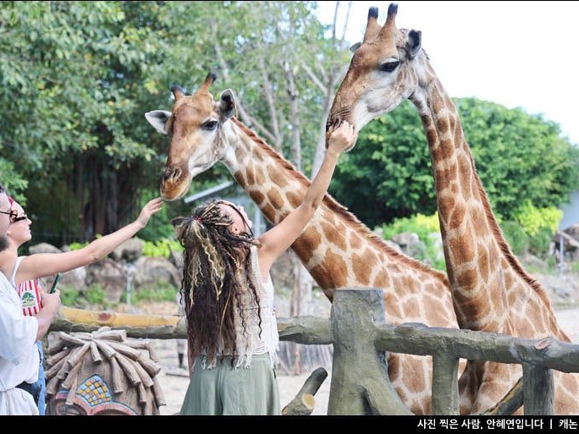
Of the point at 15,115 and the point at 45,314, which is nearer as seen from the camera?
the point at 45,314

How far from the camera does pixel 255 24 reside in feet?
38.2

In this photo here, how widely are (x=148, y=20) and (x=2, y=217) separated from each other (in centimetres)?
1608

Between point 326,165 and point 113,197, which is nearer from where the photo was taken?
point 326,165

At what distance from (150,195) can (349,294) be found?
924 inches

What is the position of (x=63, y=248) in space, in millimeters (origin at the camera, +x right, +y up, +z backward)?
(-5492, -762, -17728)

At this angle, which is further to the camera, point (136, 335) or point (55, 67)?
point (55, 67)

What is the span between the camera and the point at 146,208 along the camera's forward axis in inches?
130

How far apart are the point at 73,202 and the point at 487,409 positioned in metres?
20.2

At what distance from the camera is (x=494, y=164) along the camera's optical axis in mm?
24227

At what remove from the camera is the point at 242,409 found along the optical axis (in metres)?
2.77

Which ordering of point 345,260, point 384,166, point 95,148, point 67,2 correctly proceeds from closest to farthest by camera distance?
point 345,260 < point 67,2 < point 95,148 < point 384,166

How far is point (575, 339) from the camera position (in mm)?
12709

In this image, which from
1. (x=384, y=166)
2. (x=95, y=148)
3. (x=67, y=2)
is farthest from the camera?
(x=384, y=166)

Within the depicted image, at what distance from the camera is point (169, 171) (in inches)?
162

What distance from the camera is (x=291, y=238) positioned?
2861 millimetres

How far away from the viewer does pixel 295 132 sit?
38.2ft

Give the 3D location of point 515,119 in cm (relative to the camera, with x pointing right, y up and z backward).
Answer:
(794, 341, -2556)

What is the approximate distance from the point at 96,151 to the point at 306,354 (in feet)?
37.8

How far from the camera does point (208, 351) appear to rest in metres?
2.86

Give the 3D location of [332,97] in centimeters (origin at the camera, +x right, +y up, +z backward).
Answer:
(70, 194, -1187)

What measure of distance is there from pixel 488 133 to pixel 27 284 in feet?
73.7

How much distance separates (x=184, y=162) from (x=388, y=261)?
1.31m
